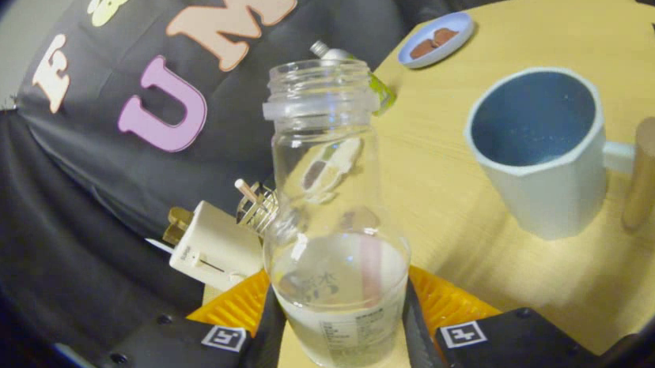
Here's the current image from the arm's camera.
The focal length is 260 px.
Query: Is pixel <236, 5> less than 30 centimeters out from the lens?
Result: no
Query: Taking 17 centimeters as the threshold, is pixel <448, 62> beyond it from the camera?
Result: yes
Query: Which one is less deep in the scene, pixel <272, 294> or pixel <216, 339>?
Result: pixel <216, 339>
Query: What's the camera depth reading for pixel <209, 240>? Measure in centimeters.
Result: 39.1
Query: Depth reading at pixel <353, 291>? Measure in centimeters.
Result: 9.1
